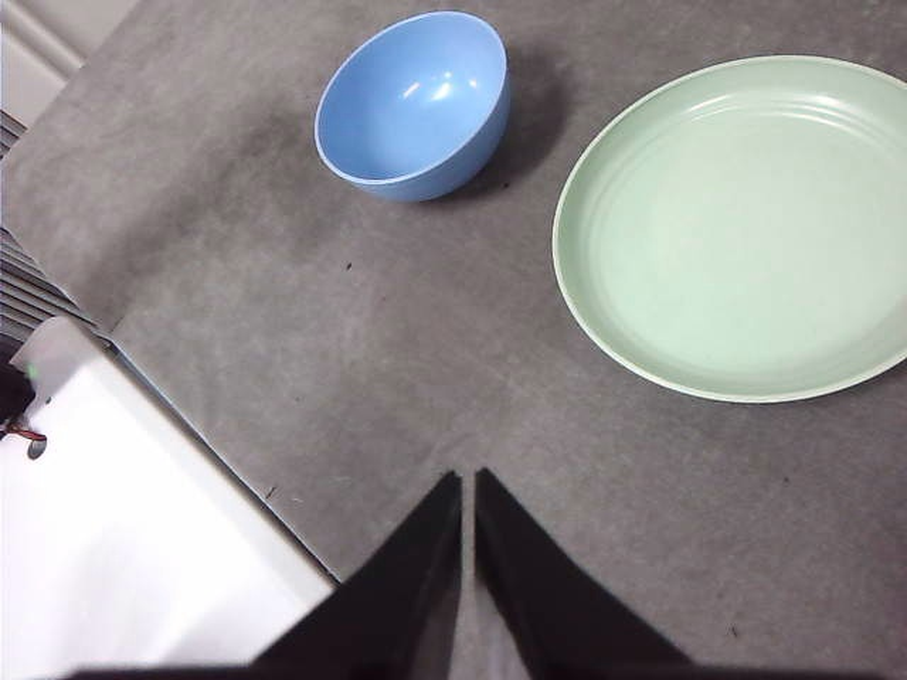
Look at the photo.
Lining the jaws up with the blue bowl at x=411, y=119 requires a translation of 3.9 centimetres left and 5.2 centimetres up.
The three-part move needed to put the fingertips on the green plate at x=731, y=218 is 14.5 centimetres right, 0.6 centimetres up and 24.6 centimetres forward.
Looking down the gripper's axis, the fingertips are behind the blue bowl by 38.6 centimetres.
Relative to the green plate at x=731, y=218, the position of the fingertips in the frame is lower.
